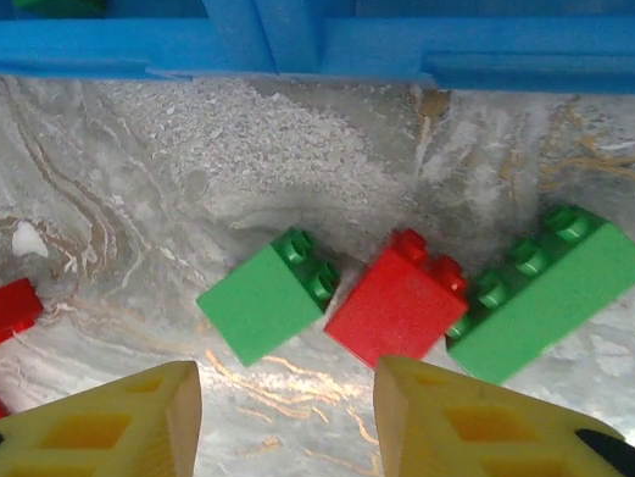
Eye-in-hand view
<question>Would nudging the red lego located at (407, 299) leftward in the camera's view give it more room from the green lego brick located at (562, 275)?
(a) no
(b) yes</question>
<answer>b</answer>
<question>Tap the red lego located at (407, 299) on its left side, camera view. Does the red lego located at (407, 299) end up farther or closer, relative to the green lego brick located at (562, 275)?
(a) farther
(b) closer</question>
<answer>b</answer>
